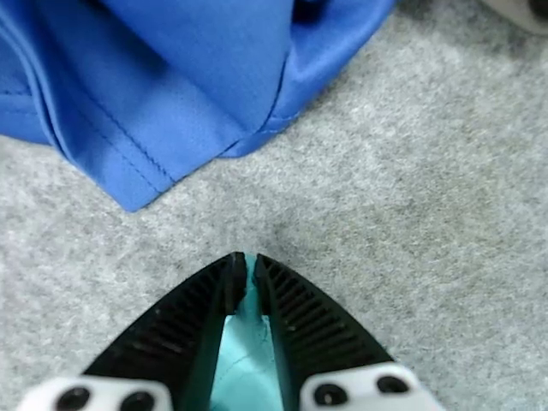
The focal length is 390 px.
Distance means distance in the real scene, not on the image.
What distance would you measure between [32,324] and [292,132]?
125 mm

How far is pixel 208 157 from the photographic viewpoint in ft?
0.411

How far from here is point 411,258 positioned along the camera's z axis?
0.151 m

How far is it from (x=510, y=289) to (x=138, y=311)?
5.90 inches

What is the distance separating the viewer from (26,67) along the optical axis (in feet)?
0.258

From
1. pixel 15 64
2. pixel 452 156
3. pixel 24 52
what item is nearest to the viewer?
pixel 24 52

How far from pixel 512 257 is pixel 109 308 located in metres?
0.159

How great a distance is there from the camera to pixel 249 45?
0.282 feet

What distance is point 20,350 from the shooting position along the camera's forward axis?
0.157 metres

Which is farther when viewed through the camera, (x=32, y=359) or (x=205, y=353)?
(x=32, y=359)

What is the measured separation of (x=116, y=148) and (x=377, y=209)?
91mm

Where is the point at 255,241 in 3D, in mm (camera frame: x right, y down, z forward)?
(-3, 14, 144)

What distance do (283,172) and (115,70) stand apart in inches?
2.40

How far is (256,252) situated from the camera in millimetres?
146

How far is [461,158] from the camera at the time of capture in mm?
136

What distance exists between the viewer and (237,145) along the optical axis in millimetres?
124

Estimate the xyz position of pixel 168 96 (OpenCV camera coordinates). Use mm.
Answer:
(-29, -32, 118)

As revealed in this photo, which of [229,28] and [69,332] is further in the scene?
[69,332]

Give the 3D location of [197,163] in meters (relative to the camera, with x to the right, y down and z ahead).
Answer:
(-0.022, -0.013, 0.126)

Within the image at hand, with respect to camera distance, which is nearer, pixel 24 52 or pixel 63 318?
pixel 24 52

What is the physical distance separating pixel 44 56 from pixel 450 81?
4.50 inches

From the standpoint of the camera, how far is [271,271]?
0.123 metres

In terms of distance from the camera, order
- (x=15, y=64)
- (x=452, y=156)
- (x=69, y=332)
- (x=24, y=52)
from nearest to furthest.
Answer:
1. (x=24, y=52)
2. (x=15, y=64)
3. (x=452, y=156)
4. (x=69, y=332)
